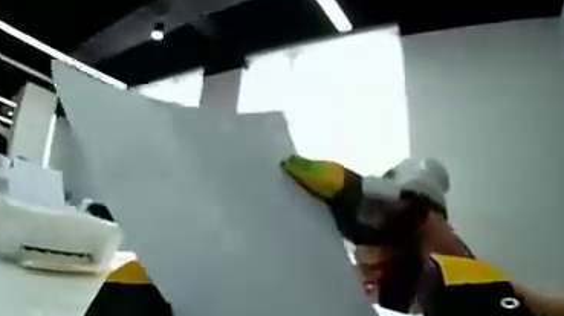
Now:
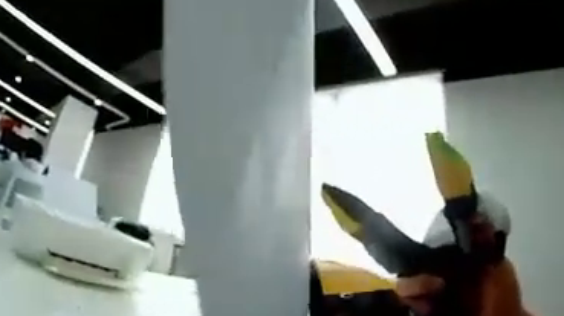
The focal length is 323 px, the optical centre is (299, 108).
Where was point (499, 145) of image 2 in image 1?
[460, 97]
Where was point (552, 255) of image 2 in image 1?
[521, 205]
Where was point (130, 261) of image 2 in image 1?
[102, 243]
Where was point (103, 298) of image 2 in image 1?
[79, 285]
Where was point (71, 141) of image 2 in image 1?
[34, 129]
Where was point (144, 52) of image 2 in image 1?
[101, 28]
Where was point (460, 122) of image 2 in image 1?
[420, 76]
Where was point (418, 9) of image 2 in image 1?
out of view
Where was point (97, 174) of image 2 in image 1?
[62, 159]
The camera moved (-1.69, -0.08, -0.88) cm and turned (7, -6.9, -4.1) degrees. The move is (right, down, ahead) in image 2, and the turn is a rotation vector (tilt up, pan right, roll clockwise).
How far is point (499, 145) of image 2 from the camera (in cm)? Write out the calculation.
In image 1: (460, 97)
Lens distortion: too large to triangulate
Estimated depth ≈ 222.9 cm
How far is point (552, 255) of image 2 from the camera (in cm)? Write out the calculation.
In image 1: (521, 205)
Lens distortion: too large to triangulate
Estimated depth ≈ 157.6 cm
